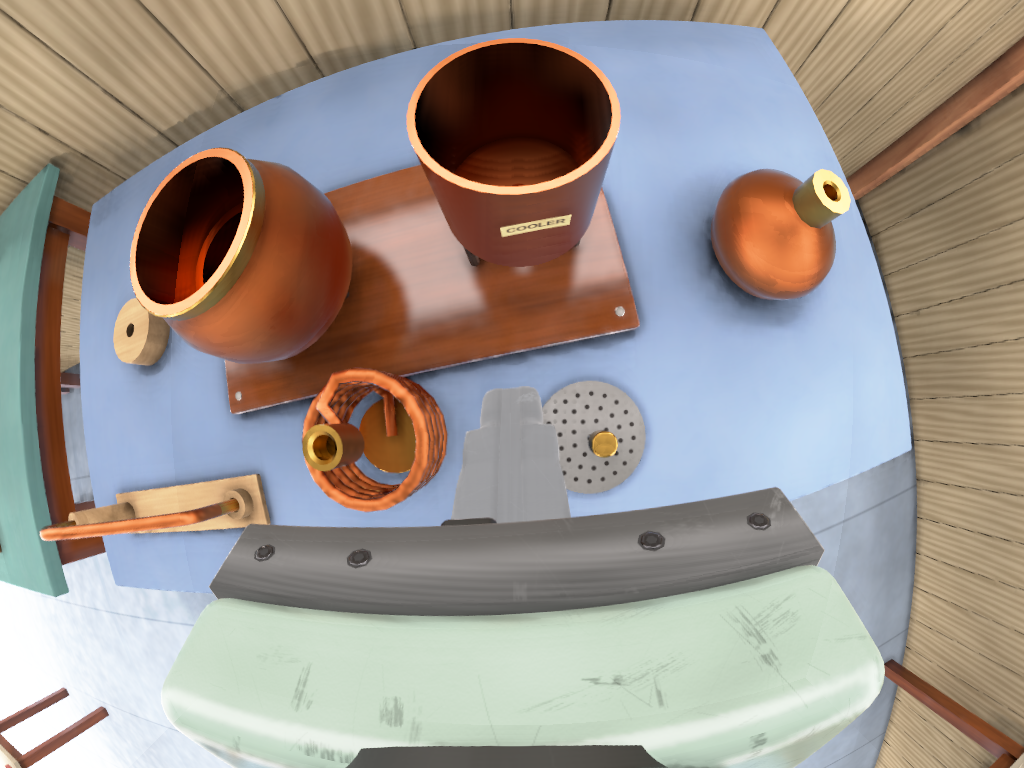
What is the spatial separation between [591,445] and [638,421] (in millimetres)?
86

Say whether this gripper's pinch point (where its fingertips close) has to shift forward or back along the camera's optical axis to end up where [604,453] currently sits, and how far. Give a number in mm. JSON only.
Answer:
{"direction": "forward", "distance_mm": 113}

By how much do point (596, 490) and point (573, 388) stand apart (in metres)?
0.086

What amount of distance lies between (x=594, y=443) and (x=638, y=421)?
0.283ft

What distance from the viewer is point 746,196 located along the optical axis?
288mm

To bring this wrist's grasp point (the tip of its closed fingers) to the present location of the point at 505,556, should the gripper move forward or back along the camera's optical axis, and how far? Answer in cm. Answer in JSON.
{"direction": "back", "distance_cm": 9.6}

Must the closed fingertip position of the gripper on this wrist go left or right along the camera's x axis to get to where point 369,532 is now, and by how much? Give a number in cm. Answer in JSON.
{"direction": "left", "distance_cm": 2.7}

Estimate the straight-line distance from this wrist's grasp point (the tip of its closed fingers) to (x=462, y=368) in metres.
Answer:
0.201

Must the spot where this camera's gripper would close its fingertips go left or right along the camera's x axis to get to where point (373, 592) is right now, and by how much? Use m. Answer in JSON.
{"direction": "left", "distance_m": 0.023}

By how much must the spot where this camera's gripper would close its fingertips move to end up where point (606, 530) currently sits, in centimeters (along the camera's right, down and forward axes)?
(1.6, 1.5, -9.3)

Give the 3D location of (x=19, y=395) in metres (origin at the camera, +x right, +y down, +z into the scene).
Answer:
(-0.651, 0.015, 0.305)

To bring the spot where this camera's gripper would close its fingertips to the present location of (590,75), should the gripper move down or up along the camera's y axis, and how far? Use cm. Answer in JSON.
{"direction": "up", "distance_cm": 17.0}

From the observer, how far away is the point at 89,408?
0.379m

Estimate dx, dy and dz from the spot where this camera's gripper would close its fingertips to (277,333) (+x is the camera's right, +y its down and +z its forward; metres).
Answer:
(-0.151, -0.043, 0.086)

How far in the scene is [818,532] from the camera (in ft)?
3.384

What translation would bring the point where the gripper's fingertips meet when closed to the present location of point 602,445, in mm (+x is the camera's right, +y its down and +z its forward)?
(59, 30, 114)

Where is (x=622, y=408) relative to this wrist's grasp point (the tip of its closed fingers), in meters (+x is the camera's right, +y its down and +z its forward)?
(0.090, 0.010, 0.185)

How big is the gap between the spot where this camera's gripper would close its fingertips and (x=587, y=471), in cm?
20.3

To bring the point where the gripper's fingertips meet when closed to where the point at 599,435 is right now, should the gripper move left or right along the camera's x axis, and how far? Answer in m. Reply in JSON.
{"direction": "right", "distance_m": 0.057}

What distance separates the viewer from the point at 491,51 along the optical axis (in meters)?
0.187
